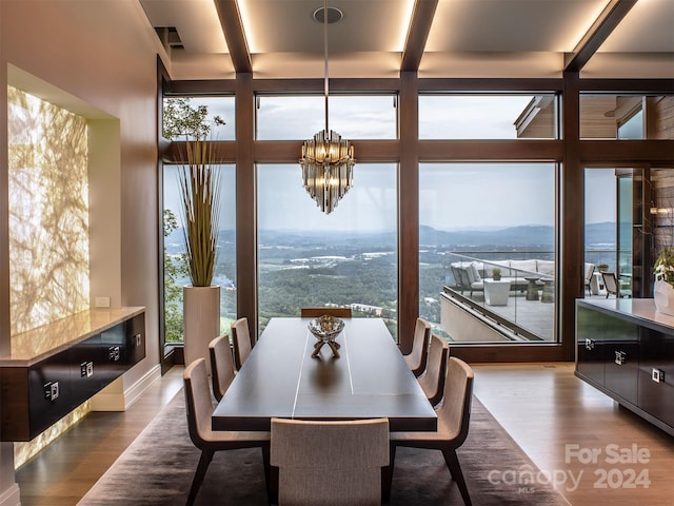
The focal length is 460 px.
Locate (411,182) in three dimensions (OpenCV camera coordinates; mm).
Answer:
(817, -770, 5035)

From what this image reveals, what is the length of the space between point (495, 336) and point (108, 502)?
13.6 feet

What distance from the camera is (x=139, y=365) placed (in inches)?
165

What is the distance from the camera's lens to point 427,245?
17.1ft

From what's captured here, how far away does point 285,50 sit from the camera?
15.5 ft

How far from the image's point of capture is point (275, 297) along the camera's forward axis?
17.1ft

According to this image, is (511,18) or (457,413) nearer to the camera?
(457,413)

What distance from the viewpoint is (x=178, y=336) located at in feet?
16.8

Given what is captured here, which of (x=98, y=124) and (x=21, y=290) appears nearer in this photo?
(x=21, y=290)

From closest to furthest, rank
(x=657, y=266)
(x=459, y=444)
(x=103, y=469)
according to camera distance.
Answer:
(x=459, y=444), (x=103, y=469), (x=657, y=266)

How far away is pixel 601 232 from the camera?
5.16 meters

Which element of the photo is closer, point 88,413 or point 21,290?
point 21,290

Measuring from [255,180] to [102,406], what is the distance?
2664 mm

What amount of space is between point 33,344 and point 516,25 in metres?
4.76

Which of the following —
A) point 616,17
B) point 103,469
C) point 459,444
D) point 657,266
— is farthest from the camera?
point 616,17

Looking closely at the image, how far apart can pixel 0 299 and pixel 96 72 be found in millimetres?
1933

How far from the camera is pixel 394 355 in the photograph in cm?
287

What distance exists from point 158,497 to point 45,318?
1477 millimetres

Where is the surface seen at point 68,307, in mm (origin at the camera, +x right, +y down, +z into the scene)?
(-2005, 406, 3426)

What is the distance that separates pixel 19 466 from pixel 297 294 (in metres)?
2.97

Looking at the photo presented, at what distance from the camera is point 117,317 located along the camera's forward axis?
3338mm

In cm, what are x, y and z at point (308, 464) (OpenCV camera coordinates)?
(-11, 79, 172)

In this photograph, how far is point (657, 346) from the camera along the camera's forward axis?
3100mm
